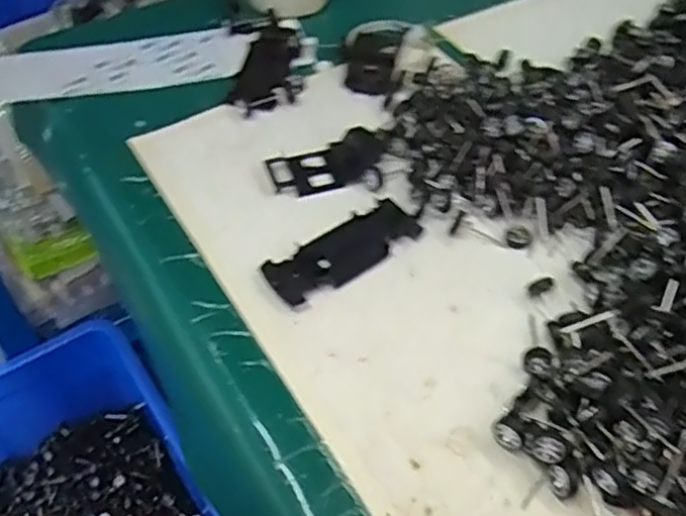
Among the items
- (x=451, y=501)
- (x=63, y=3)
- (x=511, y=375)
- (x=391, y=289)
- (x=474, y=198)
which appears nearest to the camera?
(x=451, y=501)

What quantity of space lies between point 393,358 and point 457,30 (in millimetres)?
413

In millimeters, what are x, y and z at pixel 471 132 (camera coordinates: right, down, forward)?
(107, -104, 551)

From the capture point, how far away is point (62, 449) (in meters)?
1.030

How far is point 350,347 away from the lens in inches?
17.63

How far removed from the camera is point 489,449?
401 millimetres

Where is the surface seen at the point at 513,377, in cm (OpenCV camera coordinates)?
(11.2, 7.8, 43.5)

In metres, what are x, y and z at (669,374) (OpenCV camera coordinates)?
(0.198, 0.070, 0.403)

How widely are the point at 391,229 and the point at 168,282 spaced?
0.172 meters

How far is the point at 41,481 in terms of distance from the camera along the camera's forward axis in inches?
39.66

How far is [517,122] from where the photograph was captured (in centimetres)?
54.8

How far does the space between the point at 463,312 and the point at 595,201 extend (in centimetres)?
14.0

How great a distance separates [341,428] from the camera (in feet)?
1.339

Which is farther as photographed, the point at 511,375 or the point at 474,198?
the point at 474,198

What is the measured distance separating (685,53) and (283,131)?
1.331 ft

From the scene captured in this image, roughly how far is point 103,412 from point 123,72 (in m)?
0.674

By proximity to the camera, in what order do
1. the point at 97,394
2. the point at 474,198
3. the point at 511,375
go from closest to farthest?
the point at 511,375 → the point at 474,198 → the point at 97,394

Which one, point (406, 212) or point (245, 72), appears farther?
point (245, 72)

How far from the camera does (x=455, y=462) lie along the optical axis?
1.304ft

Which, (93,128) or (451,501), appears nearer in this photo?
(451,501)

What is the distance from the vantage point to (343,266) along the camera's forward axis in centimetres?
48.7

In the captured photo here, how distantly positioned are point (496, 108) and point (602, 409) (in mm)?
288

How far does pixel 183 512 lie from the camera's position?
972 millimetres
